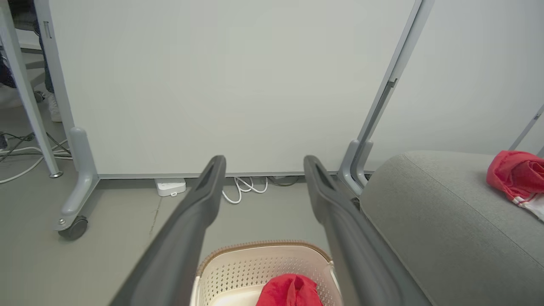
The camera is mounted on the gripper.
<question>What's the range from the camera to point (211, 54)?
A: 111.4 cm
B: 28.3 cm
C: 14.3 cm
D: 56.1 cm</question>
<answer>D</answer>
<question>Which one is closer up, point (113, 151) or point (89, 69)?
A: point (113, 151)
B: point (89, 69)</question>
<answer>B</answer>
<question>Tell me the distance between the camera and point (394, 153).
A: 18.3 cm
B: 55.5 cm
C: 31.9 cm
D: 96.7 cm</question>
<answer>D</answer>
<question>distance from camera to point (232, 107)?
A: 107.2 cm
B: 176.2 cm
C: 65.3 cm</question>
<answer>C</answer>
